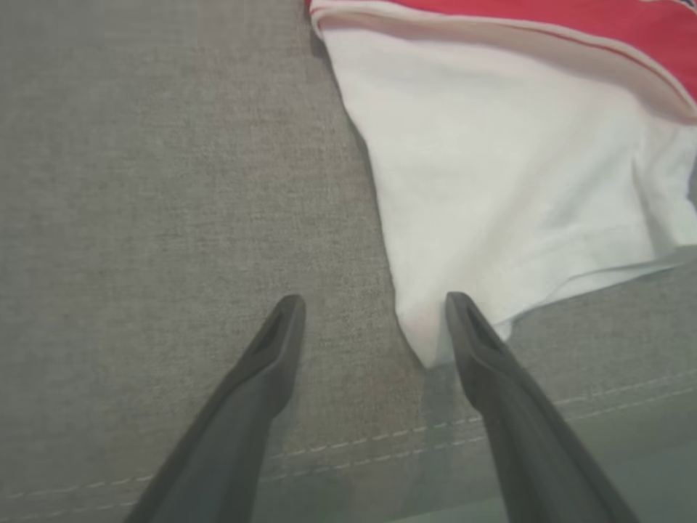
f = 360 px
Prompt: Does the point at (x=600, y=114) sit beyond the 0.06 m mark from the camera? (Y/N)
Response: Y

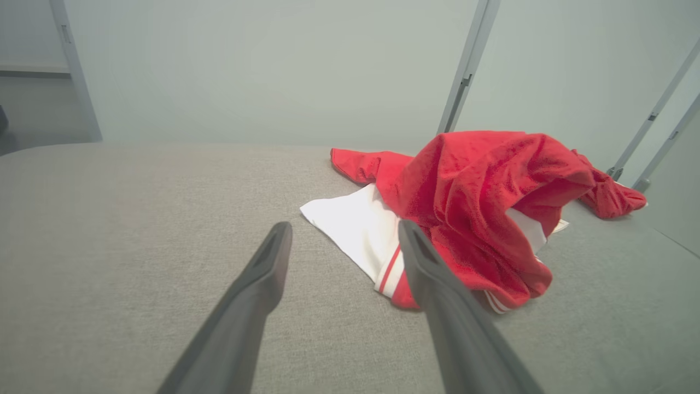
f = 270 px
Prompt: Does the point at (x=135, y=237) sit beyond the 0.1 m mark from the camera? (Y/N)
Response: Y

